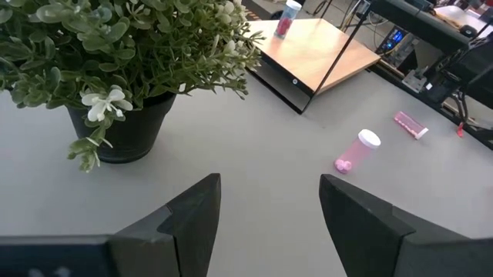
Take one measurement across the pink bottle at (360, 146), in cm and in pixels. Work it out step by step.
Actual size: about 6.5 cm
Edge pixels: (337, 170), (375, 133)
Size in the image = sqrt((375 - 337)^2 + (170 - 133)^2) = 53 px
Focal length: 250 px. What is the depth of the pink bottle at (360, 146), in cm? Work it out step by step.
Distance = focal length * actual size / size in the image = 250 * 6.5 / 53 = 30.7 cm
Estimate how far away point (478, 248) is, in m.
0.040
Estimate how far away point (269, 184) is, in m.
0.277
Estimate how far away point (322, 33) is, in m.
0.544
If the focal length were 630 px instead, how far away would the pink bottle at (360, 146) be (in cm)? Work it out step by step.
Distance = focal length * actual size / size in the image = 630 * 6.5 / 53 = 77.3 cm
